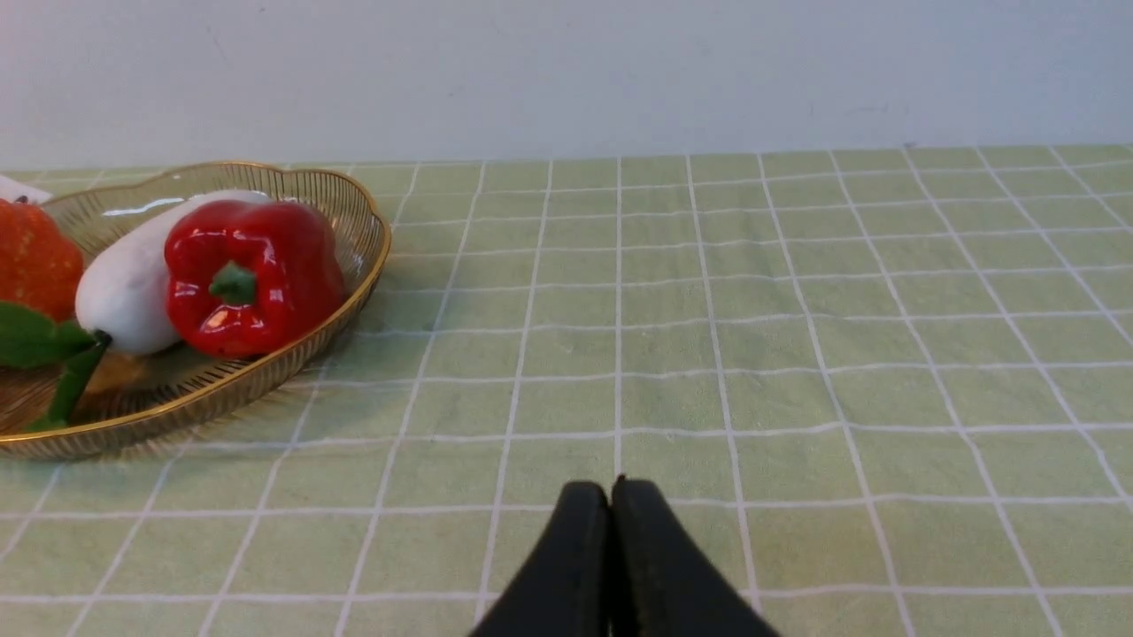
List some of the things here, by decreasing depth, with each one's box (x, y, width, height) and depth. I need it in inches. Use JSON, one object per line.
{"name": "orange vegetable", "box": [0, 199, 84, 123], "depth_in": 15.9}
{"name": "white eggplant", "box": [75, 189, 198, 167], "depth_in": 15.0}
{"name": "green vegetable", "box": [25, 332, 87, 101], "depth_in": 14.5}
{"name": "red bell pepper", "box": [165, 201, 181, 157], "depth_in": 14.4}
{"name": "green vegetable", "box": [0, 302, 97, 67], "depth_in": 14.0}

